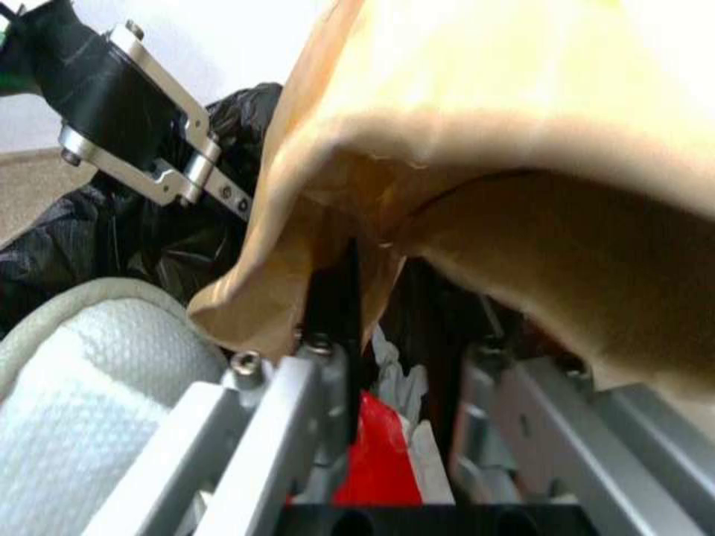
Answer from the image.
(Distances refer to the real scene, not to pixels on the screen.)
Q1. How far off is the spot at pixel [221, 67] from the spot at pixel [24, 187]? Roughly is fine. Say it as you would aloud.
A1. Three hundred eighty-four millimetres

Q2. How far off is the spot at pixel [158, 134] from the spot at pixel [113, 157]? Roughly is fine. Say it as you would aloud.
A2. Eighteen millimetres

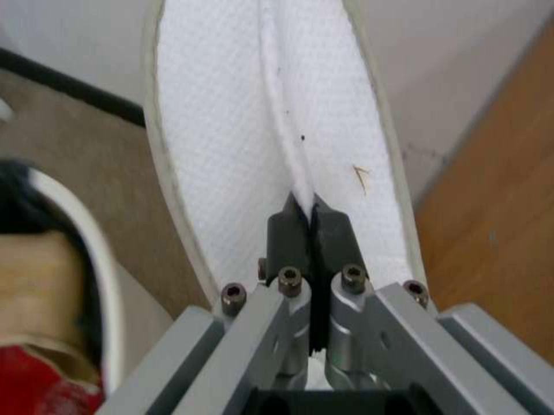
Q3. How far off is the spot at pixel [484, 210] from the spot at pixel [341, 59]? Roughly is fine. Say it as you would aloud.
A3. Three hundred forty-two millimetres

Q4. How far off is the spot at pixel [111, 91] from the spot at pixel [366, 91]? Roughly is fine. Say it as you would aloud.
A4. Seven hundred ten millimetres

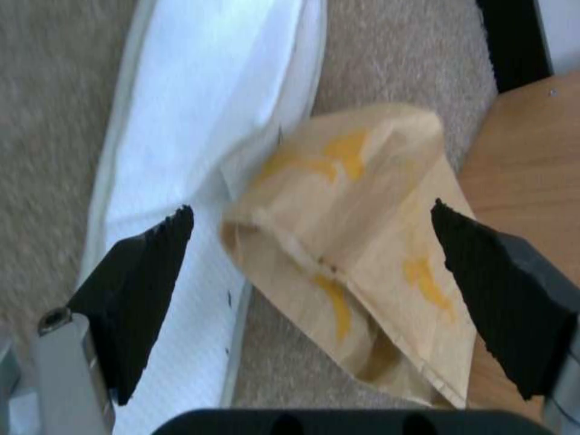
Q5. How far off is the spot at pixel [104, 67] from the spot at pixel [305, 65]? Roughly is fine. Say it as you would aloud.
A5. One hundred twenty millimetres

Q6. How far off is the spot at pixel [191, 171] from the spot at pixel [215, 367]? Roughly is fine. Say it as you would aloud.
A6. Eighty-five millimetres

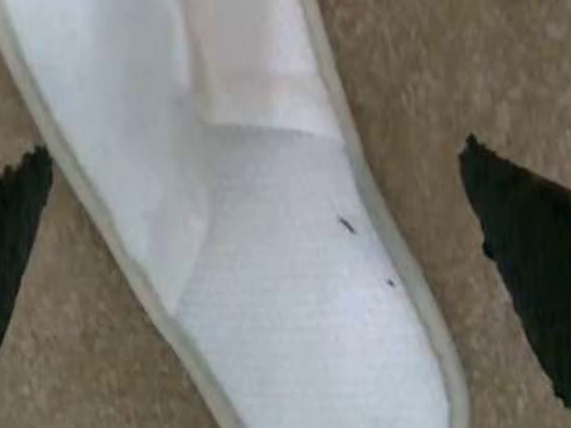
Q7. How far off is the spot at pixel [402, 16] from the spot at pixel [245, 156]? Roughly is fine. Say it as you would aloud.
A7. Seventy-eight millimetres

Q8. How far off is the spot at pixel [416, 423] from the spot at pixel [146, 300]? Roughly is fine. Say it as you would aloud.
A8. One hundred eight millimetres

